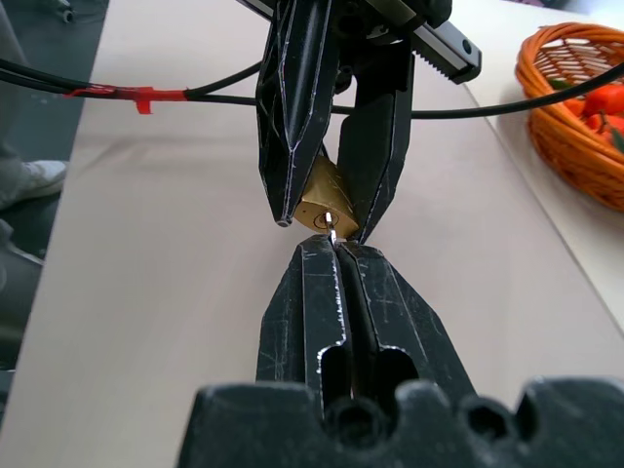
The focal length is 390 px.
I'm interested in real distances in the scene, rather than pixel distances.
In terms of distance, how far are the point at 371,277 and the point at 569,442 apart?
0.127 feet

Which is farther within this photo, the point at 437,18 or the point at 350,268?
the point at 437,18

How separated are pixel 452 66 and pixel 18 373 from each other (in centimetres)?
22.8

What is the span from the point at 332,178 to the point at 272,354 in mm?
77

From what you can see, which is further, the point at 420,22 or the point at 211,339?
the point at 211,339

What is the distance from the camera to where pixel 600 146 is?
0.30m

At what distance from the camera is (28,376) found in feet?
0.58

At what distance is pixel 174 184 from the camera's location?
10.09 inches

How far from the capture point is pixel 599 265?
315mm

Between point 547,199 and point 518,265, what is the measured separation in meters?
0.09

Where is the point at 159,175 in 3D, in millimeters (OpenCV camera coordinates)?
(-100, -38, 258)

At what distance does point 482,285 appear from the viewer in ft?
0.90

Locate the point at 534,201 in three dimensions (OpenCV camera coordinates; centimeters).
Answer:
(20.3, -2.8, 34.4)

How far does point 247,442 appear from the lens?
46 mm

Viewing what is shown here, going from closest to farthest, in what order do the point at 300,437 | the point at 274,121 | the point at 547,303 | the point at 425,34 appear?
the point at 300,437 → the point at 274,121 → the point at 425,34 → the point at 547,303

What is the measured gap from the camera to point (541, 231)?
323mm

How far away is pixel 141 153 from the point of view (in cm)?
26.3

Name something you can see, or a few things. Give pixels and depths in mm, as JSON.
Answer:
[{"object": "key", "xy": [336, 225], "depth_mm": 119}]
